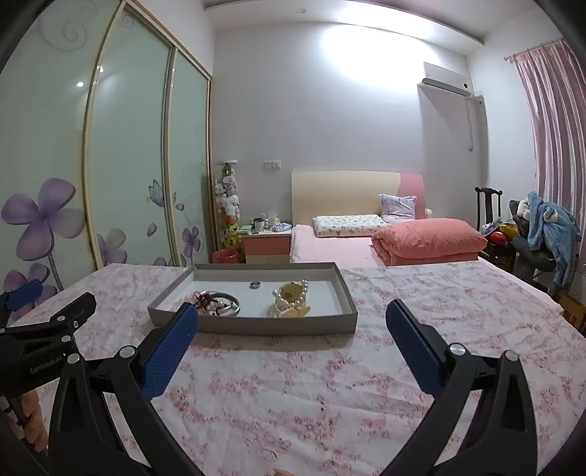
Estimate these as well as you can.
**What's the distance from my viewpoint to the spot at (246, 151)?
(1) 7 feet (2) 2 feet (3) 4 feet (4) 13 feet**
1

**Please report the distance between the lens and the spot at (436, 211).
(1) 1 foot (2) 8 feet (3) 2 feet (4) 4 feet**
2

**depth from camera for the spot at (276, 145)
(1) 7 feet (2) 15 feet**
1

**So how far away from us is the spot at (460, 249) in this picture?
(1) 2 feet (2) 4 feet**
2

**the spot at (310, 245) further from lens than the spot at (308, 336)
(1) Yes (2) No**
1

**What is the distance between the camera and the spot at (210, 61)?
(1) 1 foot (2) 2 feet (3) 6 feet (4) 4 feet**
3

